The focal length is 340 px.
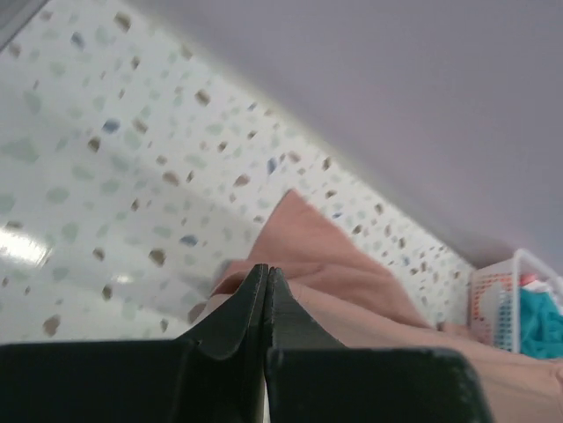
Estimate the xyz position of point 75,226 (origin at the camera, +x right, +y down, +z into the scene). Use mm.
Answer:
(-202, 12, 323)

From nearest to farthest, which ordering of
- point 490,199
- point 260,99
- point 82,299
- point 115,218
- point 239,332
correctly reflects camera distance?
point 239,332 → point 82,299 → point 115,218 → point 260,99 → point 490,199

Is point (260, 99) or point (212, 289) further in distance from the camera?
point (260, 99)

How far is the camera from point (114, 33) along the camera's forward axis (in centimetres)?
37.7

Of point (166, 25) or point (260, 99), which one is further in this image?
point (260, 99)

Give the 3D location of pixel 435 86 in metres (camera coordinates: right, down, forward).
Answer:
(0.178, -0.153, 0.408)

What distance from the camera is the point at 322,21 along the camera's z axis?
0.38m

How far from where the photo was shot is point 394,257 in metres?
0.58

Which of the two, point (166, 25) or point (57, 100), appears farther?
point (166, 25)

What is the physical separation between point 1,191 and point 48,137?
64 mm

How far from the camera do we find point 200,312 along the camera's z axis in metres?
0.38

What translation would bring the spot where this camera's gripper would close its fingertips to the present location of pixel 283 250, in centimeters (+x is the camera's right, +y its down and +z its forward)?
(0.4, 2.4, 30.7)

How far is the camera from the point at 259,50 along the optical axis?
439 millimetres

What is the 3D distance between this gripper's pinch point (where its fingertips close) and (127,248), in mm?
251

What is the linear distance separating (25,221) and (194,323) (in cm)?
18.8

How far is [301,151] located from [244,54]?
5.97 inches

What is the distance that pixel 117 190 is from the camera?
35.1 cm

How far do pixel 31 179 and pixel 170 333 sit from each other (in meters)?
0.20

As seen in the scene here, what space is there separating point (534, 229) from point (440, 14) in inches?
17.58

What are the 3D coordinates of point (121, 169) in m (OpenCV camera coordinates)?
(-0.173, -0.047, 0.356)

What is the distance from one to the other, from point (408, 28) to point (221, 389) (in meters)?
0.40

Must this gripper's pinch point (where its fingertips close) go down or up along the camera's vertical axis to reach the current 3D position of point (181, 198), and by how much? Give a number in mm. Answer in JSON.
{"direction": "up", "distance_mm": 42}

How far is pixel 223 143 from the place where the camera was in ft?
1.42

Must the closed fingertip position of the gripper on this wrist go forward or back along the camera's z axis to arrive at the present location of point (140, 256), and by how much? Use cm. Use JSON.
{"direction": "forward", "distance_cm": 20.4}

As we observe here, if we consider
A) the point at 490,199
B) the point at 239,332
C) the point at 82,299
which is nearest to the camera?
the point at 239,332

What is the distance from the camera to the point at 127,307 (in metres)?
0.34

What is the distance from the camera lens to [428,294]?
62.1 centimetres
